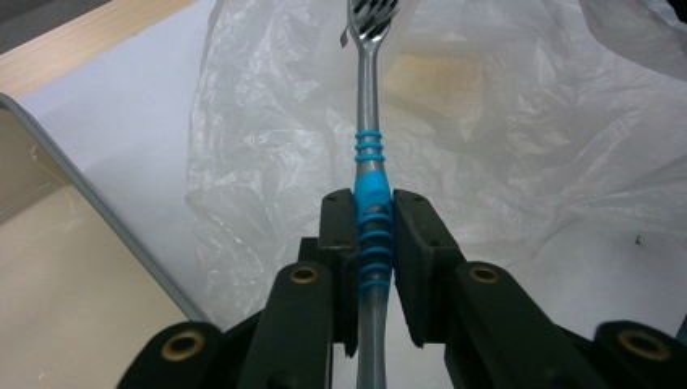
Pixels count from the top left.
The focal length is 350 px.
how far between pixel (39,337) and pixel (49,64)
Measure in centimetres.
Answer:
It's about 28 centimetres.
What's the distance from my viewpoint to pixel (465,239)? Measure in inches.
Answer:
Maybe 10 inches.
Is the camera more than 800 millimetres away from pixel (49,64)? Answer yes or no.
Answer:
no
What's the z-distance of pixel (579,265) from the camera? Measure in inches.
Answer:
Roughly 10 inches from the viewpoint.
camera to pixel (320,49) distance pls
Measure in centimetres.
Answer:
The depth is 24 centimetres.
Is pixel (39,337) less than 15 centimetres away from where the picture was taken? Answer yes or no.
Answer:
no
